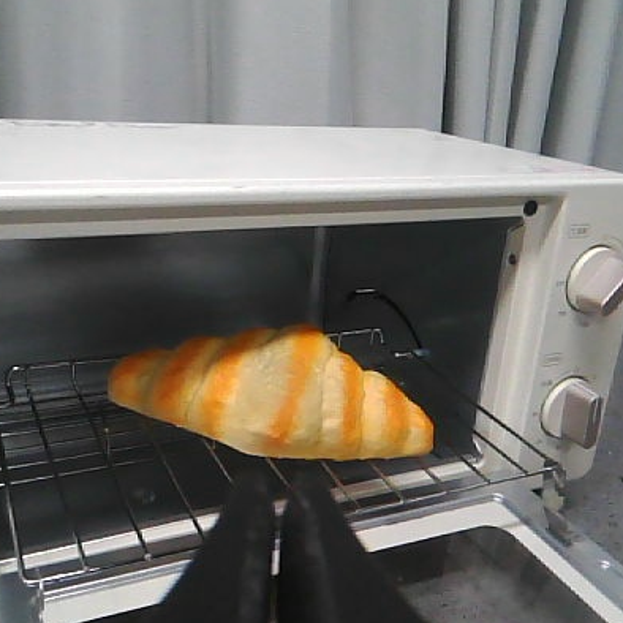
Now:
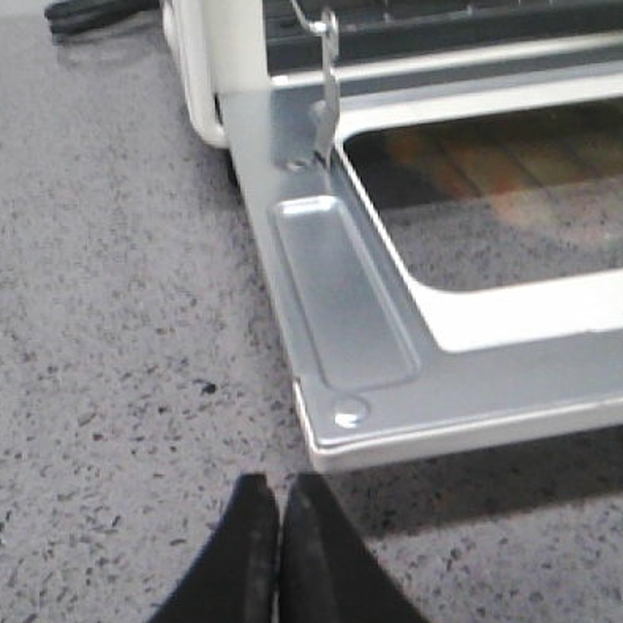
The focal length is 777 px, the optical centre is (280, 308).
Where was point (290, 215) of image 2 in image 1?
out of view
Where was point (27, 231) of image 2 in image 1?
out of view
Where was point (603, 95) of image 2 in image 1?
hidden
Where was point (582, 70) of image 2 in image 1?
hidden
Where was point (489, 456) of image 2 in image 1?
out of view
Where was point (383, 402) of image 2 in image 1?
out of view
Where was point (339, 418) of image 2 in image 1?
out of view
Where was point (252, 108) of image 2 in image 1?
out of view
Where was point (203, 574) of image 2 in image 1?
on the gripper
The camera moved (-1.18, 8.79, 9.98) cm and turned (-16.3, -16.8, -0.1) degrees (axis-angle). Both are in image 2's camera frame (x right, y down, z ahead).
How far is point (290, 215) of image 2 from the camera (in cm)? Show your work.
Match in image 1: out of view, so can't triangulate
Depth ≈ 20.7 cm
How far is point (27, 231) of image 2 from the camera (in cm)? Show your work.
Match in image 1: out of view, so can't triangulate
Depth ≈ 29.4 cm
